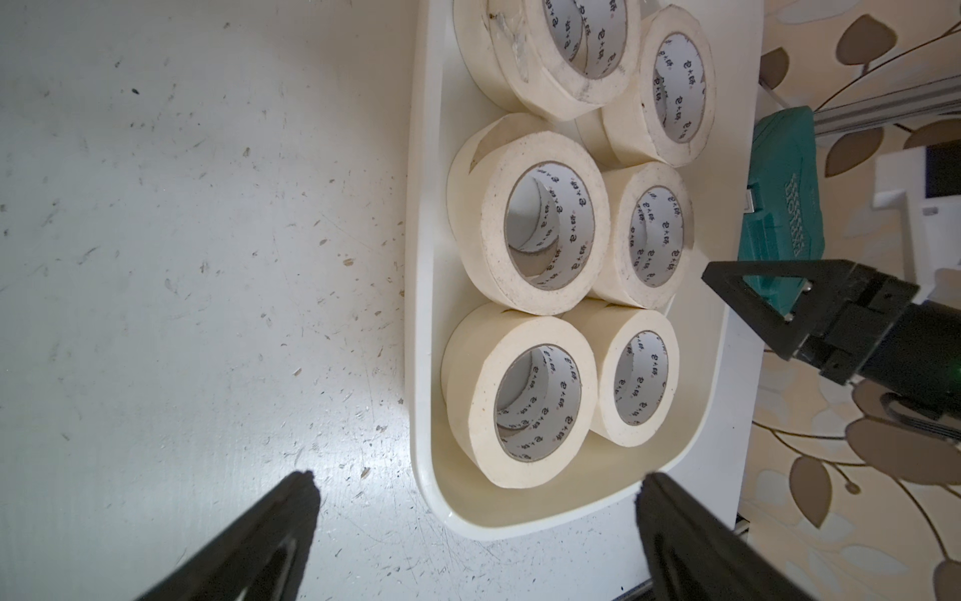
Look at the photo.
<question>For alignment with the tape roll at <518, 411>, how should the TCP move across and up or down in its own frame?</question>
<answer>1.4 in right; 5.2 in down.</answer>
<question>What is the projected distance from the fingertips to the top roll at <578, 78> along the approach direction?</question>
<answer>Around 7.9 in.</answer>
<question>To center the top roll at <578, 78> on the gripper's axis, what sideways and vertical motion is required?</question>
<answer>2.6 in right; 4.3 in up.</answer>
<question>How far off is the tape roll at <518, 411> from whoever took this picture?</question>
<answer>Around 11.8 in.</answer>
